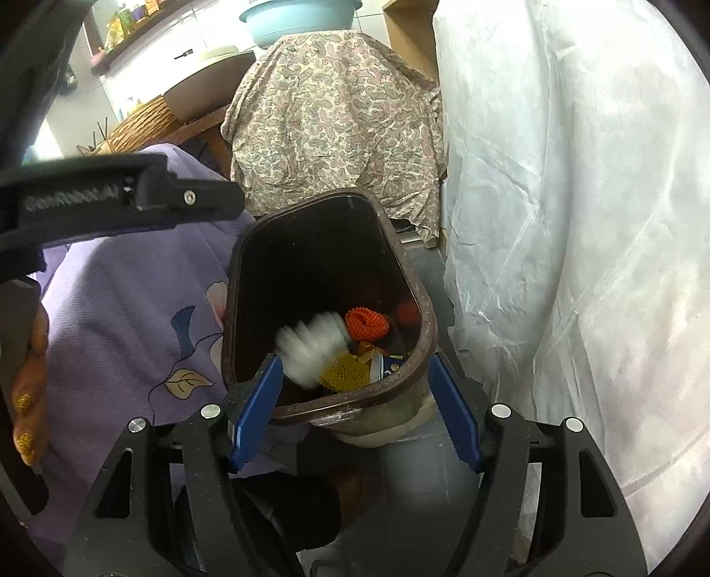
Next, the distance between point column 563, row 389 and point column 549, row 165. (Unit: centimetres) Reply in plain English. About 21.4 cm apart.
Would point column 563, row 389 be farther from the viewpoint than point column 353, row 149? (Y/N) N
What's the camera's distance to point column 559, row 290, in centimetres? Reply in plain English. I'd say 19.1 cm.
Compared with point column 549, row 165, is point column 443, row 247 closer to the camera? (Y/N) N
How far is point column 264, row 166 located from point column 559, row 290, in centimetres? Reply in plain English. It comes to 69.3 cm.
What's the camera's distance to point column 402, row 443, in centimetres? Reply in plain English. Maybe 60.3 cm.
Depth of point column 264, row 166 from the viewer, in centimetres? Reply in plain English. That's 64.1 cm.
How far off is point column 402, row 443 from point column 353, row 149, in centimetres? Reply in plain English. ~74.6 cm
